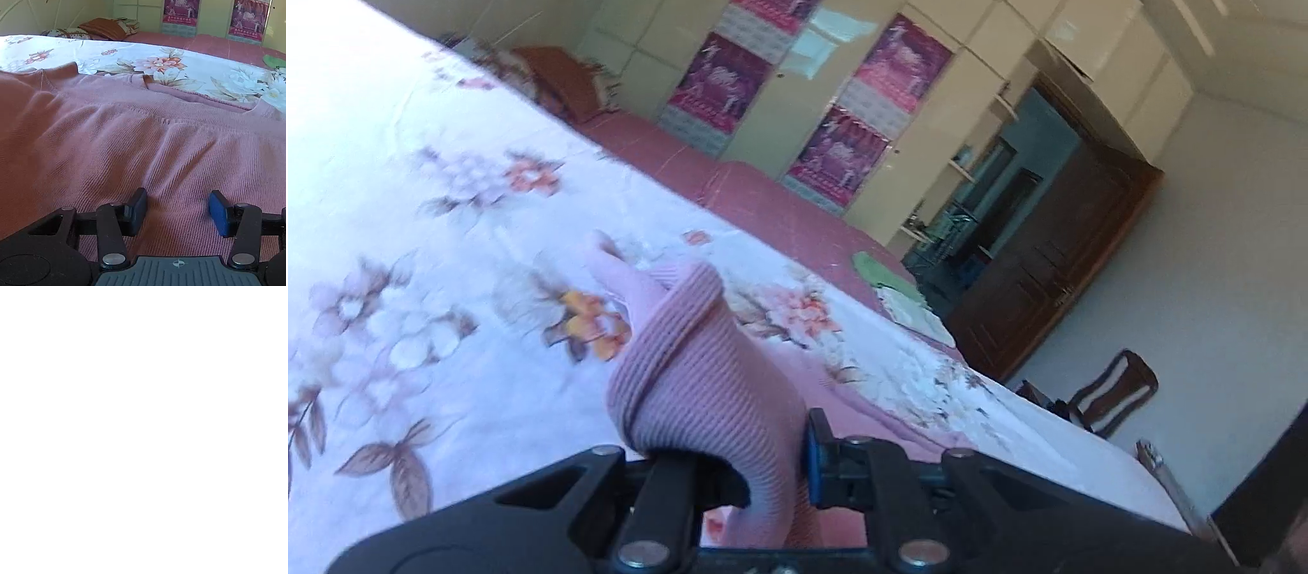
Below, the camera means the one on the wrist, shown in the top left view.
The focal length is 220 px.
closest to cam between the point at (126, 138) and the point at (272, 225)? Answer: the point at (272, 225)
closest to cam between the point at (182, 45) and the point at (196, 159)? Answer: the point at (196, 159)
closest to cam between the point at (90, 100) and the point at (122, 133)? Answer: the point at (122, 133)
